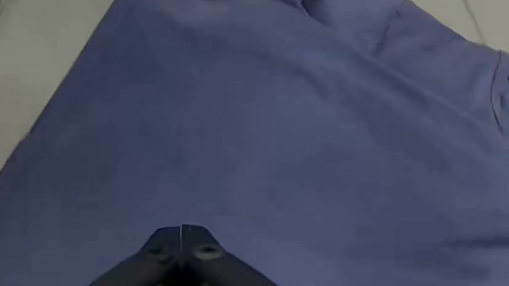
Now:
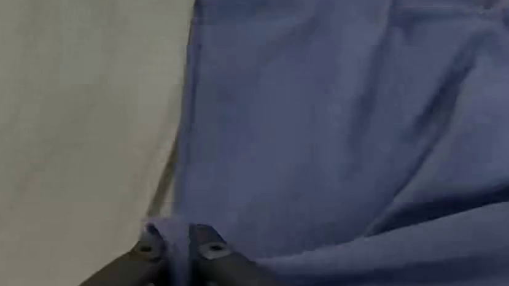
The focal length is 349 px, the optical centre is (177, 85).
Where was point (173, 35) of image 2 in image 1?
out of view
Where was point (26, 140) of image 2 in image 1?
out of view
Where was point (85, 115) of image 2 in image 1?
out of view
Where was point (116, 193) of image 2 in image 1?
out of view
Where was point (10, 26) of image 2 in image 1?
out of view
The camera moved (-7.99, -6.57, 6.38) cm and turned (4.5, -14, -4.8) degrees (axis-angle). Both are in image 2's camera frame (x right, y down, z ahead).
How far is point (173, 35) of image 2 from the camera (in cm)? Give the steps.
Match in image 1: out of view, so can't triangulate
Depth ~ 27.6 cm
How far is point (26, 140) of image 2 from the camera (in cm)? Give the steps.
Match in image 1: out of view, so can't triangulate
Depth ~ 23.0 cm
